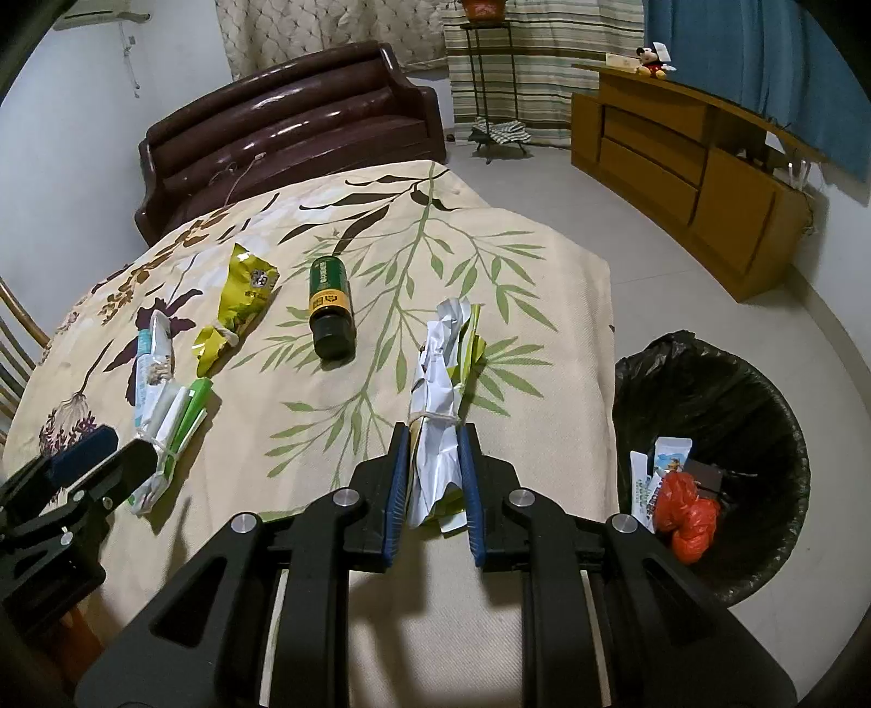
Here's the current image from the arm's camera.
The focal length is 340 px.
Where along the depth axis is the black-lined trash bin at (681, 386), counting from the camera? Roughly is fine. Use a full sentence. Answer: The black-lined trash bin at (681, 386) has a depth from the camera of 27 centimetres.
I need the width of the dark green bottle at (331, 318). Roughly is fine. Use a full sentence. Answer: Measured across, the dark green bottle at (331, 318) comes to 2 centimetres.
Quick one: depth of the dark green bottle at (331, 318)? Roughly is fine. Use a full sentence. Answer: The depth of the dark green bottle at (331, 318) is 17 centimetres.
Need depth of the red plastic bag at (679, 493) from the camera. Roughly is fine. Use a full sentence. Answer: The distance between the lens and the red plastic bag at (679, 493) is 22 centimetres.
